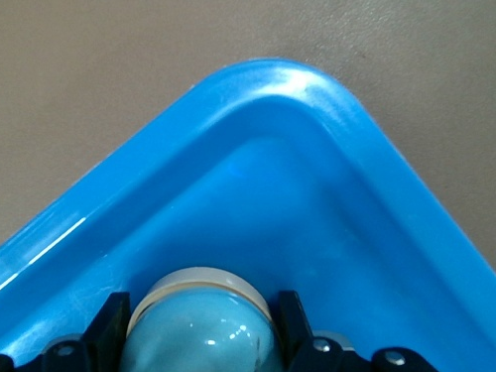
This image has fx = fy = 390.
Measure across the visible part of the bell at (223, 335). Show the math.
True size: about 5.2 cm
Opposite edges: (126, 335), (277, 335)
Apparent size = 277 - 126 = 151 px
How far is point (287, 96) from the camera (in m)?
0.125
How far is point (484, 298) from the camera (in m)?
0.123
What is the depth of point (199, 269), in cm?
15.0
